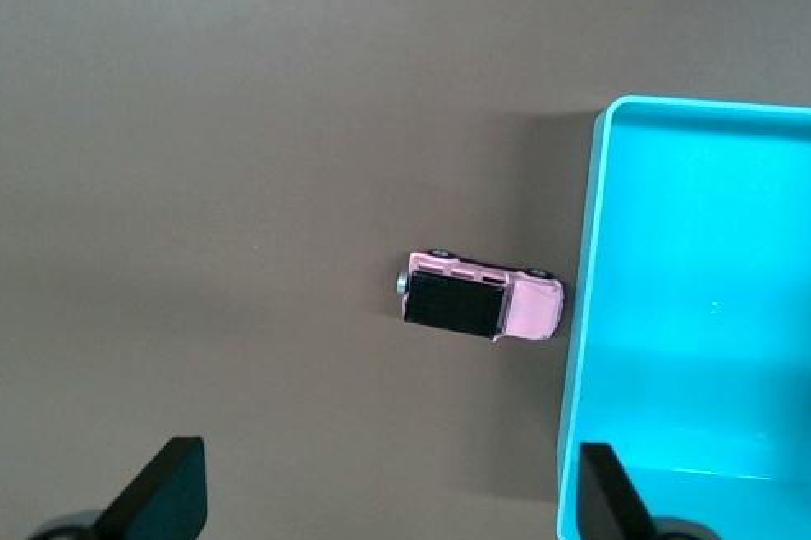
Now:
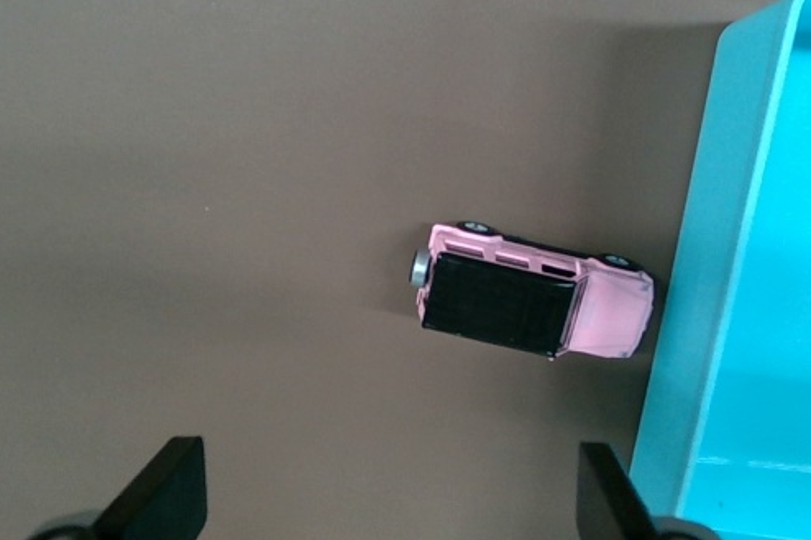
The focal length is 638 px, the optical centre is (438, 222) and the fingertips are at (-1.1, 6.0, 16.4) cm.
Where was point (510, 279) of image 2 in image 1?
[460, 287]
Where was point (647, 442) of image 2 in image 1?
[563, 397]
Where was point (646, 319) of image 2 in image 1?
[558, 311]
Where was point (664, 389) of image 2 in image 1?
[571, 361]
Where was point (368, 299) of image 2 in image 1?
[367, 305]
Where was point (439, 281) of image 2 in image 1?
[413, 290]
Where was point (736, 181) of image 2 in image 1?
[592, 220]
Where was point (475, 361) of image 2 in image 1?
[442, 345]
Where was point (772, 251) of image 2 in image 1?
[634, 264]
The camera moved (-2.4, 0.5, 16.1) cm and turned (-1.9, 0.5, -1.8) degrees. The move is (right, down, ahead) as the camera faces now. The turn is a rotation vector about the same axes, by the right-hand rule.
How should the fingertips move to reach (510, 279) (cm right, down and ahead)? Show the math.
Match in image 1: (460, 287)
Lens distortion: small
Corrected for the turn = (460, 287) rotated by (1.9, -0.5, 1.8) degrees = (453, 266)
Disparity in x = 453 - 510 = -57 px
Pixels from centre = 453 - 438 = 15 px
Depth = (focal length * move right - pixels from centre * move ahead) / disparity = (638 * (-2.4) - 15 * 16.1) / (-57) = (-1531.2 - 241.5) / (-57) = -1772.7 / (-57) = 31.1 cm
Right of the camera = (x - centre x) * depth / focal length = (510 - 438) * 31.1 / 638 = 3.5 cm
Down from the camera = (y - centre y) * depth / focal length = (279 - 222) * 31.1 / 638 = 2.8 cm
From the fingertips = (right, down, depth) - fingertips = (3.5, 2.8, 31.1) - (-1.1, 6.0, 16.4) = (4.6, -3.2, 14.7) cm
Is that point where the fingertips would close? no
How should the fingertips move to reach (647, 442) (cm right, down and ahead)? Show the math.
Match in image 1: (563, 397)
Lens distortion: small
Corrected for the turn = (563, 397) rotated by (1.9, -0.5, 1.8) degrees = (551, 378)
Disparity in x = 551 - 647 = -96 px
Pixels from centre = 551 - 438 = 113 px
Depth = (focal length * move right - pixels from centre * move ahead) / disparity = (638 * (-2.4) - 113 * 16.1) / (-96) = (-1531.2 - 1819.3) / (-96) = -3350.5 / (-96) = 34.9 cm
Right of the camera = (x - centre x) * depth / focal length = (647 - 438) * 34.9 / 638 = 11.4 cm
Down from the camera = (y - centre y) * depth / focal length = (442 - 222) * 34.9 / 638 = 12.0 cm
From the fingertips = (right, down, depth) - fingertips = (11.4, 12.0, 34.9) - (-1.1, 6.0, 16.4) = (12.5, 6.0, 18.5) cm
Is that point where the fingertips would close? no
